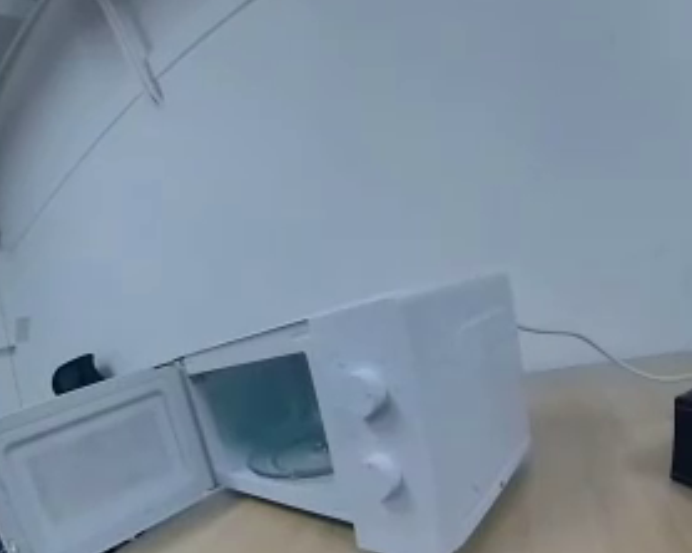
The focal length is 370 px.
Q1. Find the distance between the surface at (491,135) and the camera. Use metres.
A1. Approximately 1.122 metres.

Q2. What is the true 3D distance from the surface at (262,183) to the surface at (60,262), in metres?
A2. roughly 1.384 metres

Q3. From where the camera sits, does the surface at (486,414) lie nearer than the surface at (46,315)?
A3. yes

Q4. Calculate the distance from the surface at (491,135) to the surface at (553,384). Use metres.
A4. About 0.663 metres apart.

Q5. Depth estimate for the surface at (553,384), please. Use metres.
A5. Somewhere near 0.865 metres.

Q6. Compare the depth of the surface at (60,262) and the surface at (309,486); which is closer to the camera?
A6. The surface at (309,486), I think.

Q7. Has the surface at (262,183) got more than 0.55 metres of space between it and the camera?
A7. yes

